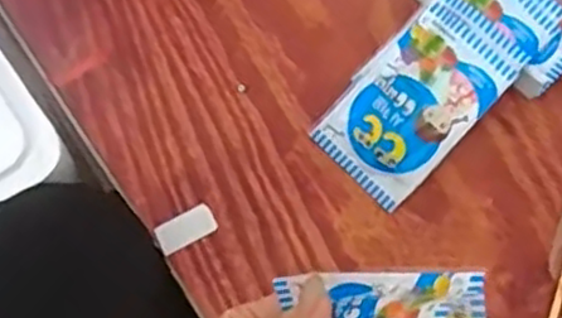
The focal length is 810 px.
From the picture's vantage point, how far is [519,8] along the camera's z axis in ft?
1.509

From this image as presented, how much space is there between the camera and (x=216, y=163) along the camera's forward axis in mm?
465

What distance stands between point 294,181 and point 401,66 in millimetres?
89

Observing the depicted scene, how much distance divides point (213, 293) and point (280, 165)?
0.082 metres

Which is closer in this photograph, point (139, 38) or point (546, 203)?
point (546, 203)

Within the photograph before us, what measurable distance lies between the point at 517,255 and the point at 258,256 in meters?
0.143

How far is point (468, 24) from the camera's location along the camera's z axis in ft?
1.483

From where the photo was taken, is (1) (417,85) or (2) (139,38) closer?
(1) (417,85)

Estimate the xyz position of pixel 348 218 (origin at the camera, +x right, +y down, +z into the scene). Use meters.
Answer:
(0.038, 0.033, 0.451)

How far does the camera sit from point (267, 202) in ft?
1.495

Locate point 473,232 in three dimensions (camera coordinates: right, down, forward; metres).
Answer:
(0.108, 0.041, 0.450)

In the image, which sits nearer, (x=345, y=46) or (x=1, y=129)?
(x=1, y=129)

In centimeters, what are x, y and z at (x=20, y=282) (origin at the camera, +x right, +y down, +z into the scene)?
(-13.2, 6.2, 41.7)

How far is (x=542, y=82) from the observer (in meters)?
0.468

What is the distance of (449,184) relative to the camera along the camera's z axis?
0.459m

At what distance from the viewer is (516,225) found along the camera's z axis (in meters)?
0.451

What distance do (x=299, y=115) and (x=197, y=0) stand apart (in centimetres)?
10.1

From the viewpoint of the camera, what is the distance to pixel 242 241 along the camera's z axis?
17.62 inches

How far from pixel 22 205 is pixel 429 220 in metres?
0.217

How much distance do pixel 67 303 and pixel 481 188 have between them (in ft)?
0.776

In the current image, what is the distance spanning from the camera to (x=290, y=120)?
0.473 metres
